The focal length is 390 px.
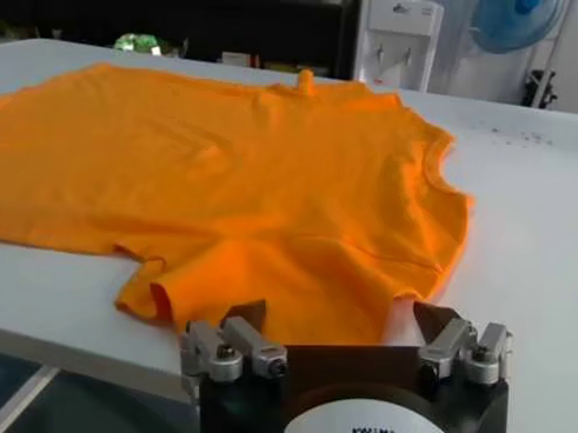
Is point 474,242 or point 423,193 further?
point 423,193

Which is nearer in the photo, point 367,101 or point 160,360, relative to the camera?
point 160,360

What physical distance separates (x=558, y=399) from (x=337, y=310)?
129 mm

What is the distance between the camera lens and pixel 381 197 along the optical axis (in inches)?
13.49

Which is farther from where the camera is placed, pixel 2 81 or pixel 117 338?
pixel 2 81

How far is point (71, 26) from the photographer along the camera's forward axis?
2147 millimetres

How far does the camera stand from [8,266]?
26.0cm

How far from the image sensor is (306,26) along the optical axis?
5.899ft

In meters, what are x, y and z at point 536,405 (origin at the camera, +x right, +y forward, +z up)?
(0.122, 0.181, -0.094)

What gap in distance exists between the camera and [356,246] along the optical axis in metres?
0.28

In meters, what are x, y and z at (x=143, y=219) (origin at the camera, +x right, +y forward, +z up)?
(-0.106, 0.296, -0.002)

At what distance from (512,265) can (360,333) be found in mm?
128

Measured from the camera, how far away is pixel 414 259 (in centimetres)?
26.5

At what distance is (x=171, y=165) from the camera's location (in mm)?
376

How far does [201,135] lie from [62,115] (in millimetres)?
169

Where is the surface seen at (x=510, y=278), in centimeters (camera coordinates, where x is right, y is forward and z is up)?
(15.5, 25.9, -4.3)

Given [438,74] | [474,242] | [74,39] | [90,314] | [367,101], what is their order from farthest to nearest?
[74,39] > [438,74] > [367,101] > [474,242] > [90,314]

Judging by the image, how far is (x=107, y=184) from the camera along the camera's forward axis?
34.2 centimetres

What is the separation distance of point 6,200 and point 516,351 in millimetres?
372

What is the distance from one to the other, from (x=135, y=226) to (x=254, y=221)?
0.281 ft

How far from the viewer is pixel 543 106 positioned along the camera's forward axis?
1.55m

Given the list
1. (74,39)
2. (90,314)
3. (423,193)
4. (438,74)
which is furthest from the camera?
(74,39)

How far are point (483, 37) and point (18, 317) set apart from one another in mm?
1612
